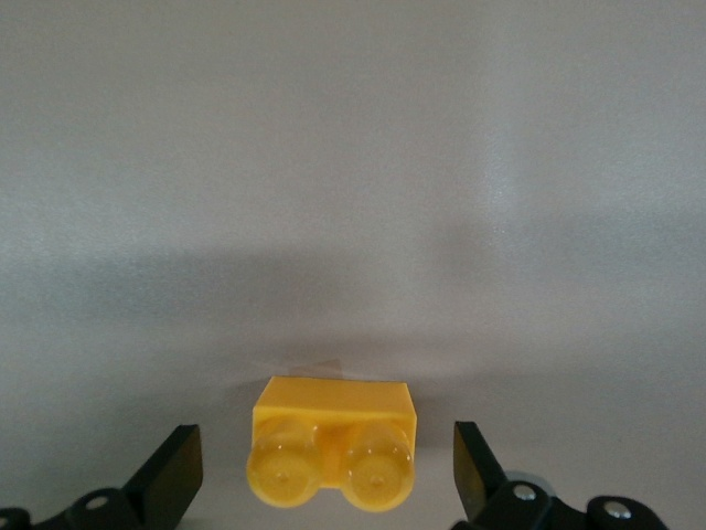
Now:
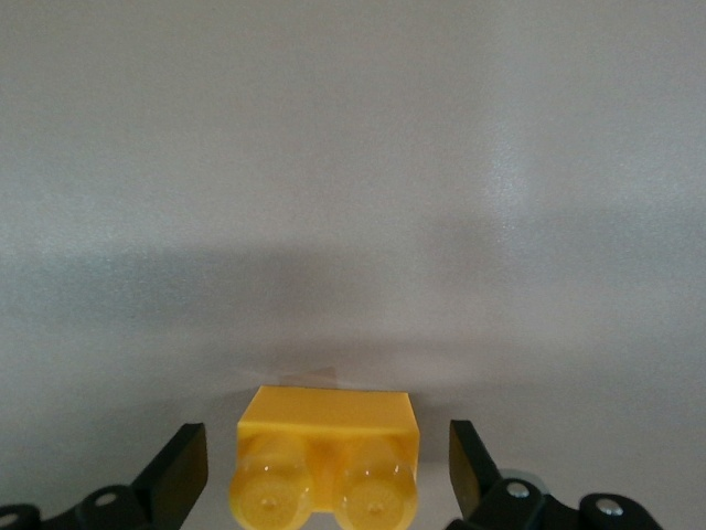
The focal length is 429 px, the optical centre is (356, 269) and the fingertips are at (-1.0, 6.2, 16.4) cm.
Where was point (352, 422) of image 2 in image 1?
[356, 407]
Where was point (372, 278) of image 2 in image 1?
[374, 278]
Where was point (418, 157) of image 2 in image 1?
[416, 167]
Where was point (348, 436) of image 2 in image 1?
[353, 420]
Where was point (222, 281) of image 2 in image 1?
[237, 280]
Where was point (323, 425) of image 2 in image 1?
[330, 410]
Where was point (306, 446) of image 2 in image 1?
[314, 428]
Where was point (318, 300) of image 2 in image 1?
[324, 298]
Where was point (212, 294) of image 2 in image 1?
[228, 292]
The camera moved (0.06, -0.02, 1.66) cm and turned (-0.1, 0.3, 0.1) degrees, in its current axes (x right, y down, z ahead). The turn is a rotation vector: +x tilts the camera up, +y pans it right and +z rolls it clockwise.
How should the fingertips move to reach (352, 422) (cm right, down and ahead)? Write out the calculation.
Match in image 1: (356, 407)
Lens distortion: small
Corrected for the turn = (356, 407) rotated by (0.1, -0.3, -0.1) degrees = (354, 406)
Parallax in y = 406 - 422 = -16 px
Pixels from centre = 406 - 269 = 137 px
Depth = (focal length · move down - pixels from centre · move ahead) / parallax = (429 · (-0.02) - 137 · 1.66) / (-16) = (-8.58 - 227.42) / (-16) = -236 / (-16) = 14.8 cm
Right of the camera = (x - centre x) · depth / focal length = (352 - 356) · 14.8 / 429 = -0.1 cm
Down from the camera = (y - centre y) · depth / focal length = (422 - 269) · 14.8 / 429 = 5.3 cm
From the fingertips = (right, down, depth) - fingertips = (-0.1, 5.3, 14.8) - (-1.0, 6.2, 16.4) = (0.9, -0.9, -1.6) cm
Between the fingers? maybe
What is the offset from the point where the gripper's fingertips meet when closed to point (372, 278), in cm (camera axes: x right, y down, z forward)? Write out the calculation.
Match in image 1: (374, 278)
Lens distortion: small
Corrected for the turn = (374, 278) rotated by (0.1, -0.3, -0.1) degrees = (372, 277)
Parallax in y = 277 - 278 = -1 px, too small to triangulate
Depth ≈ 17.7 cm
Right of the camera = (x - centre x) · depth / focal length = (372 - 356) · 17.7 / 429 = 0.7 cm
Down from the camera = (y - centre y) · depth / focal length = (278 - 269) · 17.7 / 429 = 0.4 cm
From the fingertips = (right, down, depth) - fingertips = (0.7, 0.4, 17.7) - (-1.0, 6.2, 16.4) = (1.7, -5.8, 1.3) cm
Between the fingers? no
